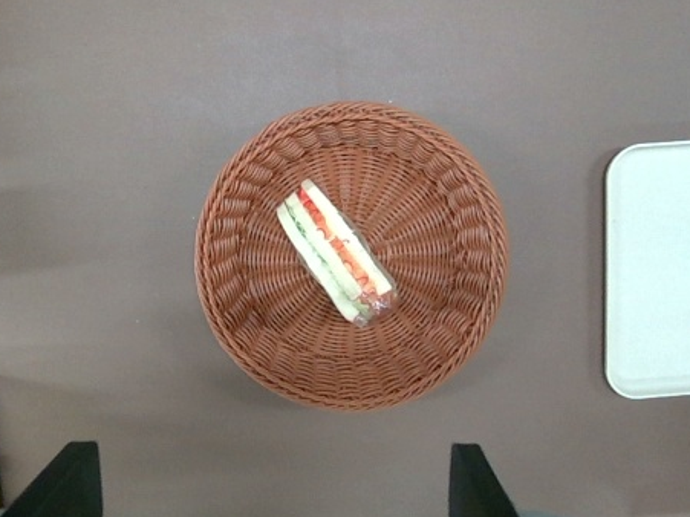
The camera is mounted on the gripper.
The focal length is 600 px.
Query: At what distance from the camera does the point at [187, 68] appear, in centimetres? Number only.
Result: 57.9
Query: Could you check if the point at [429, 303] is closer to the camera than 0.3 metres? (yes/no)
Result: no
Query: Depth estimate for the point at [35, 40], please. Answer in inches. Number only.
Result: 22.5
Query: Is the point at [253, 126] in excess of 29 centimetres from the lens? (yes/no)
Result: yes
